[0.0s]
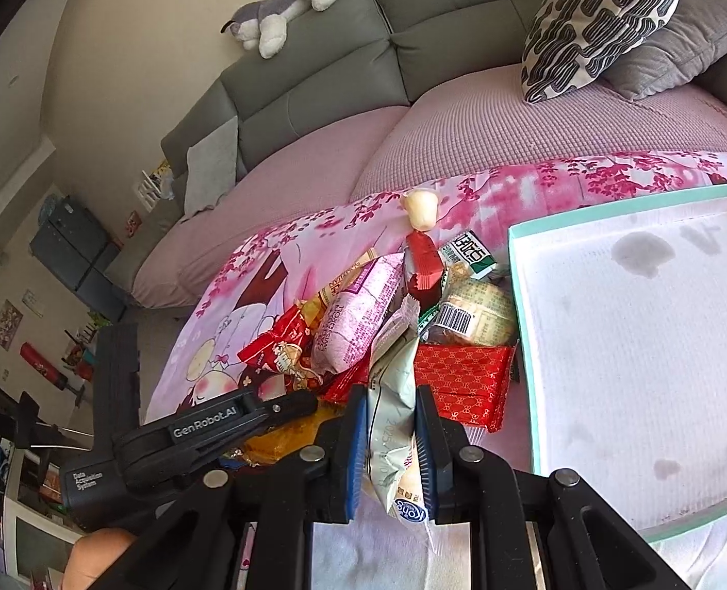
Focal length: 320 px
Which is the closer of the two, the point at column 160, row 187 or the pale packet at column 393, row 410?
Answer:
The pale packet at column 393, row 410.
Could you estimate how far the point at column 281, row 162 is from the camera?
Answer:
0.946 m.
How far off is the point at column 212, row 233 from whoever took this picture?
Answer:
0.892 m.
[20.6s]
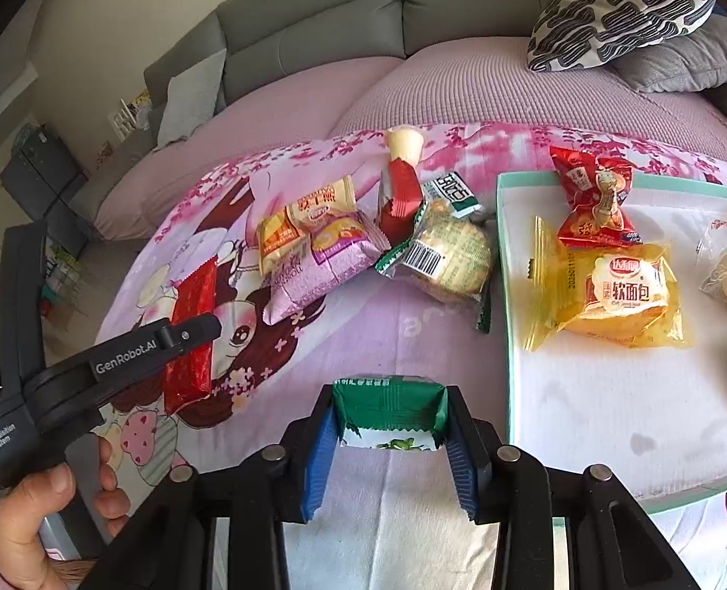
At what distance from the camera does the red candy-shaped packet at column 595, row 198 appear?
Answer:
0.168 m.
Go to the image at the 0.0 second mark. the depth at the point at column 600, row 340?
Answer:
0.165 m.
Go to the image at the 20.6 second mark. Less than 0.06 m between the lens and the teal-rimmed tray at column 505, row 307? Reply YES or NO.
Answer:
NO.
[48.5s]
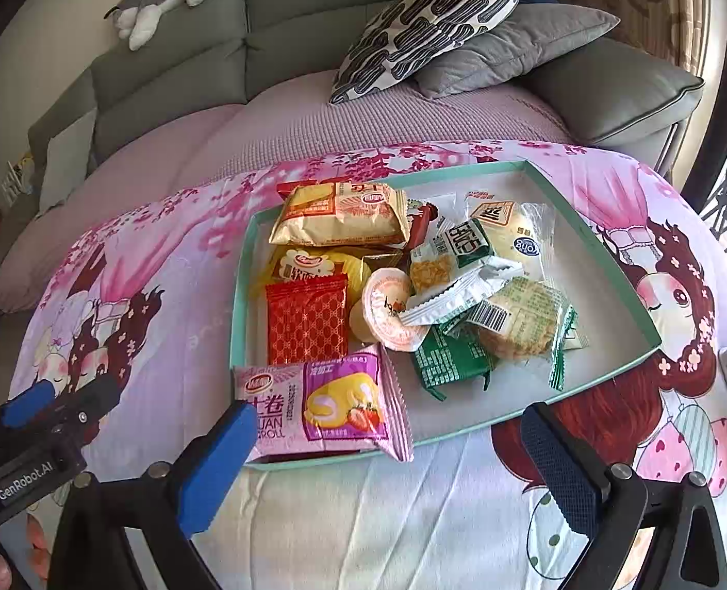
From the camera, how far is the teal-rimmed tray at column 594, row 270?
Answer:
0.214 m.
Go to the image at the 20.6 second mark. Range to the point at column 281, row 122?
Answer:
0.594 m.
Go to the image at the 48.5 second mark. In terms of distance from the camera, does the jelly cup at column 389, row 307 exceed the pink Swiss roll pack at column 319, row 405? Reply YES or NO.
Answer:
YES.
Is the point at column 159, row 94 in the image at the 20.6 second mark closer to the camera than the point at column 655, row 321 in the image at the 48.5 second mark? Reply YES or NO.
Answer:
NO.
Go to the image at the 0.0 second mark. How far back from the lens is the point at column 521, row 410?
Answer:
0.173 m.
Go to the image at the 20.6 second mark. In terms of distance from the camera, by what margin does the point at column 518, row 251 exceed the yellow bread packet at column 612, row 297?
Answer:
0.083 m.
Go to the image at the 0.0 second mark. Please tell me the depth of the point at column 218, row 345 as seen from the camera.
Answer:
0.389 m.
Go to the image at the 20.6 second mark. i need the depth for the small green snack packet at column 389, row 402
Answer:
0.106 m.
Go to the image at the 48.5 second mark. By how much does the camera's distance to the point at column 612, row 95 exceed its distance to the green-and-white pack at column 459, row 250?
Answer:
0.130 m.
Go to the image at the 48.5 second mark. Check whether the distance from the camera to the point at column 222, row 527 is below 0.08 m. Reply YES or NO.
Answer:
NO.
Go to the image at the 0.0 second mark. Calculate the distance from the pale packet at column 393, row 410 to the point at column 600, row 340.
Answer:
0.157 m.
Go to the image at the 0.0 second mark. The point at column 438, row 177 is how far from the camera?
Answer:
0.429 m.
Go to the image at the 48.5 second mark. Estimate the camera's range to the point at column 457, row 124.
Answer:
0.409 m.
